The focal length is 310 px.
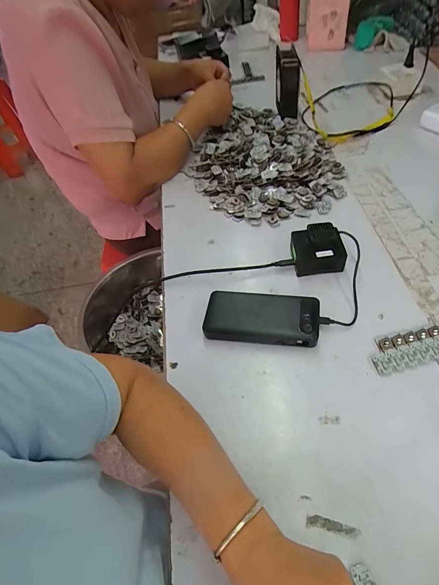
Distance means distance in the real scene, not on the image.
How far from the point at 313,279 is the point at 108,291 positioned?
2.338 ft

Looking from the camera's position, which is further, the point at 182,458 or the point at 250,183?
the point at 250,183

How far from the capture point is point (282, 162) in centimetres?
66.6

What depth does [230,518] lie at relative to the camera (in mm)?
223

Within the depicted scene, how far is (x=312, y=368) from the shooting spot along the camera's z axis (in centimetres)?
38.2

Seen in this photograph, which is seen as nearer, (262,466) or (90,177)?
(262,466)

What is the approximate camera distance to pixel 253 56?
120.6 centimetres

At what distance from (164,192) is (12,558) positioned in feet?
2.037

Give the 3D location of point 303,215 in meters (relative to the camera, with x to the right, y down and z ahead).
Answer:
(0.163, -0.133, 0.589)

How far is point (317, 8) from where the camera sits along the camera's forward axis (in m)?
1.108

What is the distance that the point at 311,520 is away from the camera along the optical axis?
272mm

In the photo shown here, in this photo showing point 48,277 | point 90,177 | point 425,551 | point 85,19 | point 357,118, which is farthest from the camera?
point 48,277

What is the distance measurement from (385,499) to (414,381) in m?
0.145

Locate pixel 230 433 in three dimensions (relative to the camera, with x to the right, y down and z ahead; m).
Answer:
(0.016, 0.168, 0.346)

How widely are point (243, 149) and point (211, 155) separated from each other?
0.242ft

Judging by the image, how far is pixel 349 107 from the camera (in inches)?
34.94

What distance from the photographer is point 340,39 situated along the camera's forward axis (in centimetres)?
115.9

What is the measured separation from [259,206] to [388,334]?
0.334 meters

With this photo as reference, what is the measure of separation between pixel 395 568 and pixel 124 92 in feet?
3.003

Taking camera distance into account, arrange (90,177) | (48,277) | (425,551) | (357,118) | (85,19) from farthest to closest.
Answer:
1. (48,277)
2. (357,118)
3. (90,177)
4. (85,19)
5. (425,551)

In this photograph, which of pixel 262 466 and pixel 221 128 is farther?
pixel 221 128

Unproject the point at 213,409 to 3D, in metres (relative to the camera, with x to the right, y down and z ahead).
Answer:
(-0.005, 0.147, 0.367)

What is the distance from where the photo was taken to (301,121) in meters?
0.829
